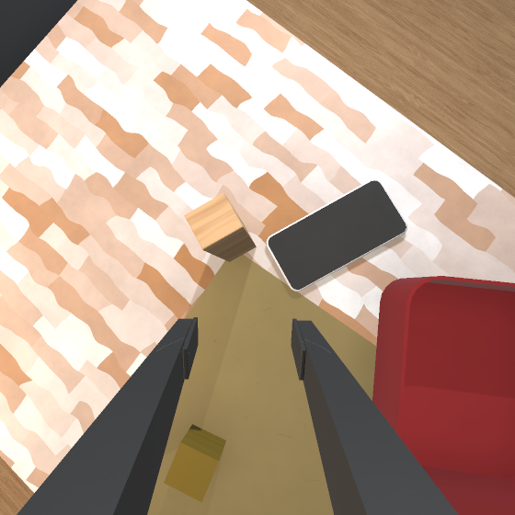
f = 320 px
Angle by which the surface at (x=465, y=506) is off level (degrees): 90
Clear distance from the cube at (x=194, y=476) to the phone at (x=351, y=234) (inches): 8
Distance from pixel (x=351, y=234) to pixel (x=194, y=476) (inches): 12
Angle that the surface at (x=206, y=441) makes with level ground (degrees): 90
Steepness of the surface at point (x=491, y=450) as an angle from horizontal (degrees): 0
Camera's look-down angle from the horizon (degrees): 83
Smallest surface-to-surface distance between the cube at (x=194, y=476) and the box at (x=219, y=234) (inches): 8
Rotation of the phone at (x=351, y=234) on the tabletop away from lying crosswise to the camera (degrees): 29
